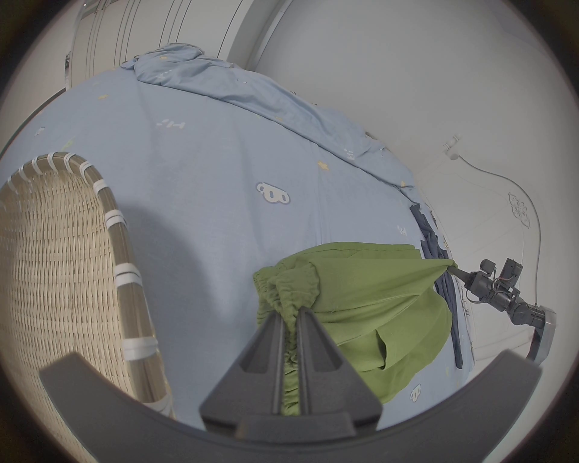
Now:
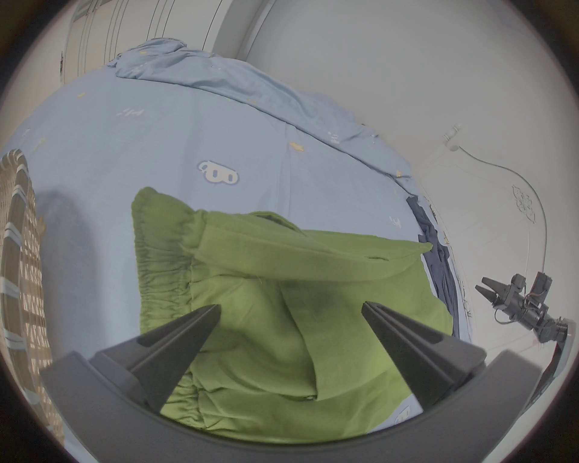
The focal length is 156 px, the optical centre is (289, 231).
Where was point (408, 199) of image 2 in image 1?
[411, 207]
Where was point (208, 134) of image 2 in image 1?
[254, 155]
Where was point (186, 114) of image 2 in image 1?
[228, 131]
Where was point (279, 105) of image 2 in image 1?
[302, 123]
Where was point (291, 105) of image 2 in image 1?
[312, 122]
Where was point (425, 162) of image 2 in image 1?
[426, 169]
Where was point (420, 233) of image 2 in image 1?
[422, 239]
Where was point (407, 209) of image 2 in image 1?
[411, 217]
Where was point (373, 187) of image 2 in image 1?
[383, 199]
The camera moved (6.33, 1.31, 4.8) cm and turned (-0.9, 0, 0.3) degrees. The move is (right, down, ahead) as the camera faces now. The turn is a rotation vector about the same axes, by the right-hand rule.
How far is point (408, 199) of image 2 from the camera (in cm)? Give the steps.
Match in image 1: (411, 207)
Lens distortion: too large to triangulate
Estimated depth ≈ 55.3 cm
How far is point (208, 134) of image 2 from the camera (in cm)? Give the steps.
Match in image 1: (254, 155)
Lens distortion: too large to triangulate
Estimated depth ≈ 19.8 cm
